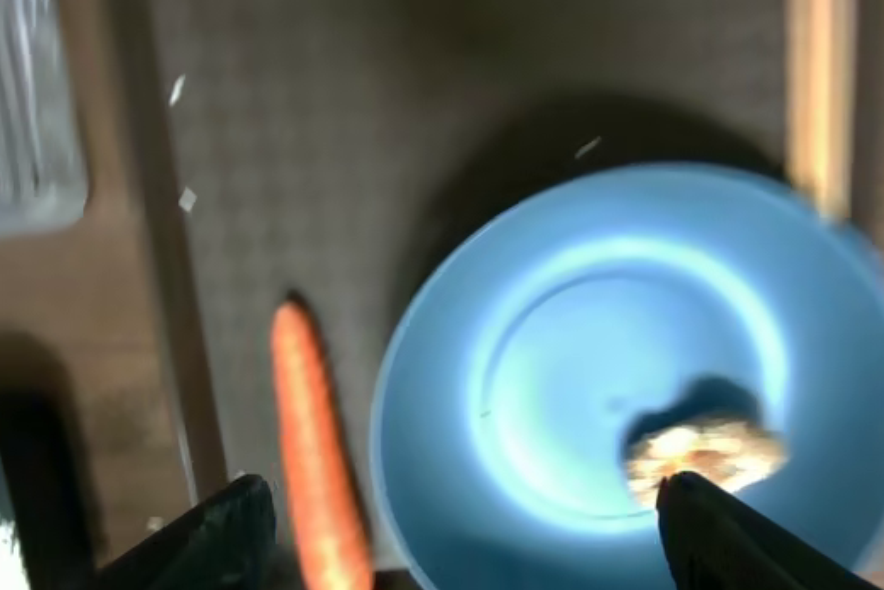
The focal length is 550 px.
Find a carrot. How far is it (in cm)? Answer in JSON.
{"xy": [325, 521], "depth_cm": 24.8}
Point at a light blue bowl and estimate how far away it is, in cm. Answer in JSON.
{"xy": [662, 277], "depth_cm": 23.7}
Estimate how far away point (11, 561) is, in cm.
22.9
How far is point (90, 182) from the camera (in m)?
0.237
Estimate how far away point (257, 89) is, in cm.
22.8
